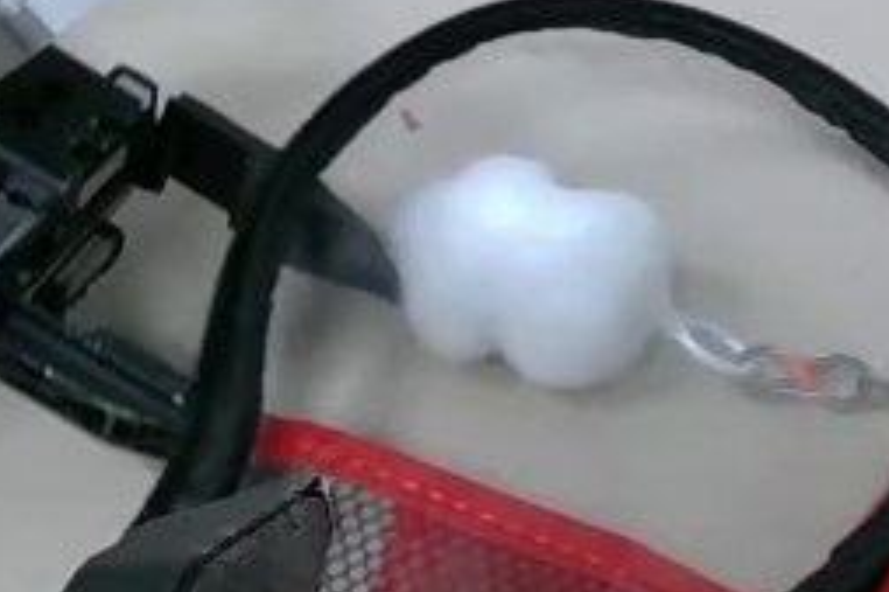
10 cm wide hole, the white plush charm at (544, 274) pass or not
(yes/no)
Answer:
yes
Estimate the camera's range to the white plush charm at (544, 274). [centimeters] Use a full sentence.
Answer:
The distance between the camera and the white plush charm at (544, 274) comes out to 32.0 cm.
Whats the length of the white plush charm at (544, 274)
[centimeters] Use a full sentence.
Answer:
The object referred to as the white plush charm at (544, 274) is roughly 7.0 cm long.
